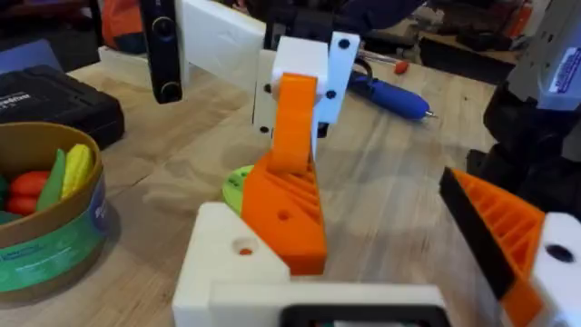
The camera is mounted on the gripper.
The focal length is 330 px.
(1) I'd like to know the distance between the spot at pixel (66, 118) and the wedge at (234, 188). No need to be exact. Use a full sentence.
Solution: The straight-line distance between the spot at pixel (66, 118) and the wedge at (234, 188) is 8 in.
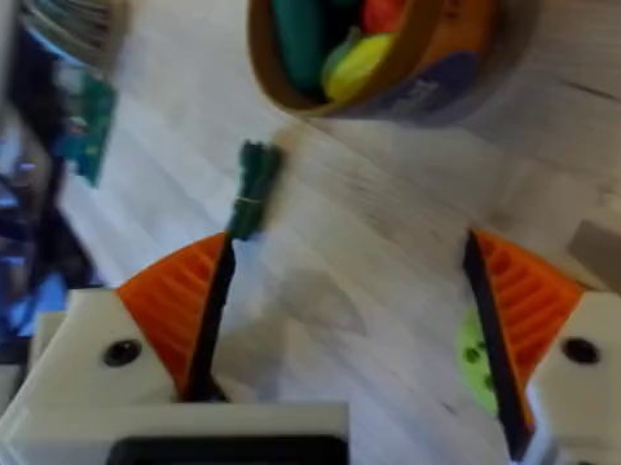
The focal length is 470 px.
(2) I'd like to know the distance between the spot at pixel (512, 39) and the vegetable at (255, 190). No need to be exact. Use a full sentence.
Solution: The straight-line distance between the spot at pixel (512, 39) and the vegetable at (255, 190) is 10 in.
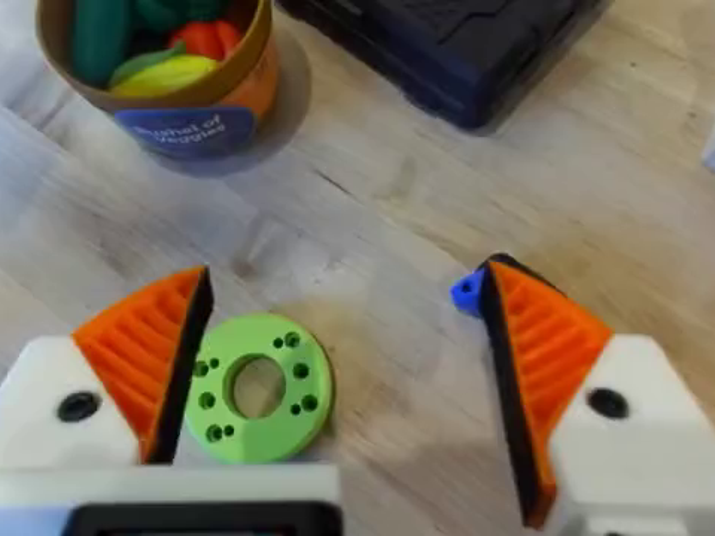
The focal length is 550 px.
(3) I'd like to know the distance between the spot at pixel (43, 64) and the green disc at (255, 383). No need to be exact. Use a full sentence.
Solution: The straight-line distance between the spot at pixel (43, 64) and the green disc at (255, 383) is 12 in.
